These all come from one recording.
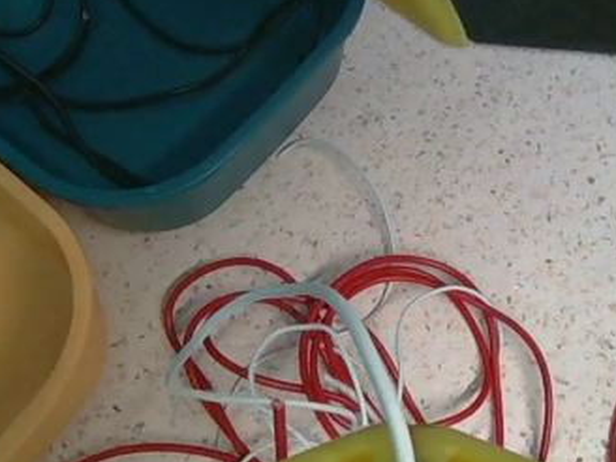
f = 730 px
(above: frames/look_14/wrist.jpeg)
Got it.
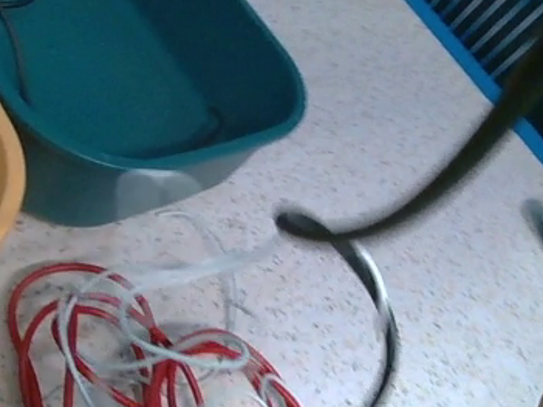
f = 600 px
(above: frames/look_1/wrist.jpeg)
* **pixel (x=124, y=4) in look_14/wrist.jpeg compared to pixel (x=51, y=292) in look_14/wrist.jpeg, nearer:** pixel (x=51, y=292) in look_14/wrist.jpeg
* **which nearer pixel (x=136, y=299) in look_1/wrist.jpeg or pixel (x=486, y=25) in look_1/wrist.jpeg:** pixel (x=136, y=299) in look_1/wrist.jpeg
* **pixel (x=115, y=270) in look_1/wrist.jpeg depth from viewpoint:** 26.6 centimetres
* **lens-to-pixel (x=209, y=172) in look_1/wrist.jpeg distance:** 27.2 centimetres
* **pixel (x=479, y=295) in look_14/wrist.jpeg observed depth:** 30.6 centimetres
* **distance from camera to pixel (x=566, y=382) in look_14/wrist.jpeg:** 29.7 centimetres
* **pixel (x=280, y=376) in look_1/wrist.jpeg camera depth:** 28.2 centimetres
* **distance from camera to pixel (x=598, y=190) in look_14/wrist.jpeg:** 32.5 centimetres
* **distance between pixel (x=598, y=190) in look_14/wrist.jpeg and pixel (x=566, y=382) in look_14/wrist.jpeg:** 9.1 centimetres
